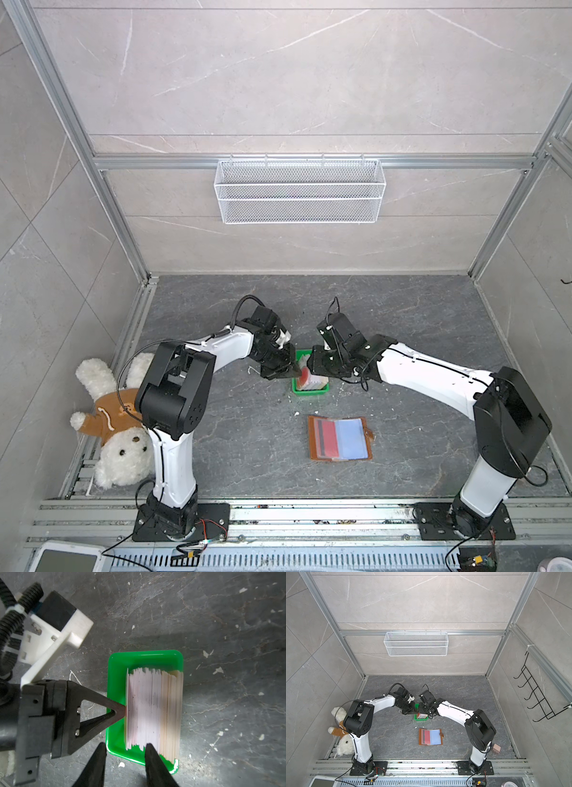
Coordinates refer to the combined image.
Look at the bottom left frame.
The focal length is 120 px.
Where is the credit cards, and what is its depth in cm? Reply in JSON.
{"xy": [146, 705], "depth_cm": 13.8}
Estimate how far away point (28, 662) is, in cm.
11.8
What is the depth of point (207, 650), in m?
0.156
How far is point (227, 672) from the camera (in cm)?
14.7
